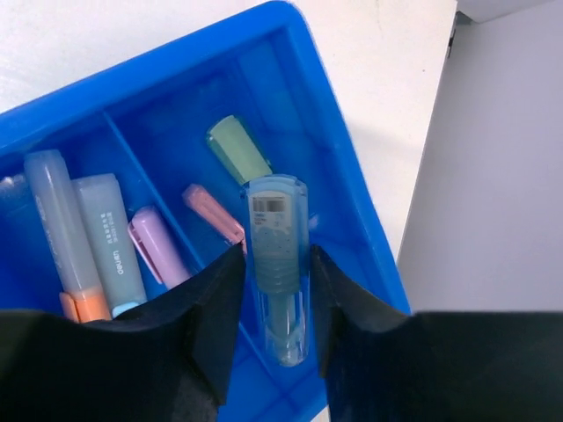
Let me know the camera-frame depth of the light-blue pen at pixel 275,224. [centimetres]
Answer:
13.3cm.
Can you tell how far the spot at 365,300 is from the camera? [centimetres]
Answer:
8.6cm.
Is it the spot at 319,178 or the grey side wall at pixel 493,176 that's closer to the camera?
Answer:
The spot at 319,178.
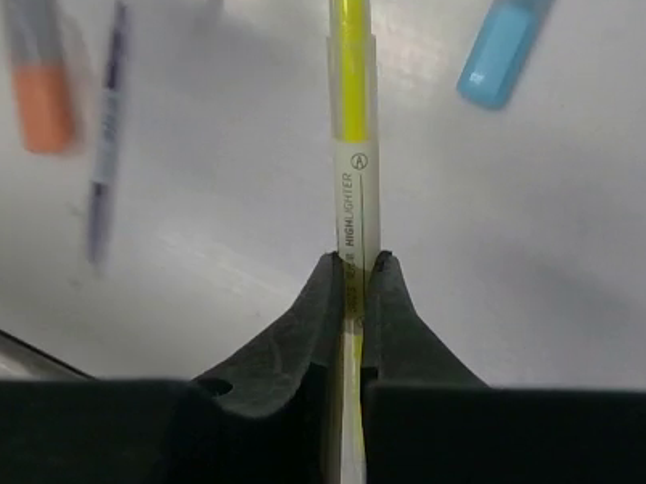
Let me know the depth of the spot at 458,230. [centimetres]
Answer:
30.3cm.
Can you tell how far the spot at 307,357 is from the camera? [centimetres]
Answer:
8.9cm.
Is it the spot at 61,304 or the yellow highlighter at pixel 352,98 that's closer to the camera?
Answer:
The yellow highlighter at pixel 352,98.
